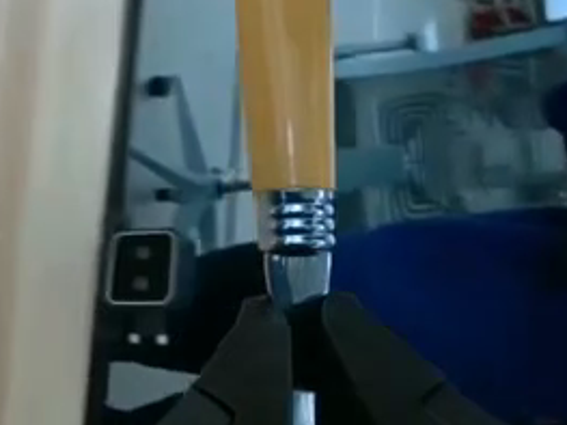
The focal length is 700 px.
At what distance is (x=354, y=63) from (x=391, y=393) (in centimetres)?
159.5

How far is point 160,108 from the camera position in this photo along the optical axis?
77.23 inches

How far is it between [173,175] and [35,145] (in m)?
1.50

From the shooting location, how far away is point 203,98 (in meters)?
2.25

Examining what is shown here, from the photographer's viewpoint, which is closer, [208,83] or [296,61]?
[296,61]

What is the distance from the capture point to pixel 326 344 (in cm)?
8.7

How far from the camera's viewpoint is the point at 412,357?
3.29 inches

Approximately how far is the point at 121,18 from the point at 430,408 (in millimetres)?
432

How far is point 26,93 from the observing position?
368 millimetres

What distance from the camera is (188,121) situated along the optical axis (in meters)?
2.01

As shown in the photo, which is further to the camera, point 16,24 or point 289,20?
point 16,24

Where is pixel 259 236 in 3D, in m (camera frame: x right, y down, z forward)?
(-0.004, 0.004, 0.106)

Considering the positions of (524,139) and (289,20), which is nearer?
(289,20)

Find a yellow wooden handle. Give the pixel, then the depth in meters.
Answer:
(279,3), 0.105 meters

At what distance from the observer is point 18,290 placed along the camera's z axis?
0.35 m

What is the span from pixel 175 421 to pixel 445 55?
1.54 m

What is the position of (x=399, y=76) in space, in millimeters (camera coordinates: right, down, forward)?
(252, -299, 1558)

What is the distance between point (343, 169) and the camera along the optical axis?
152.1 cm
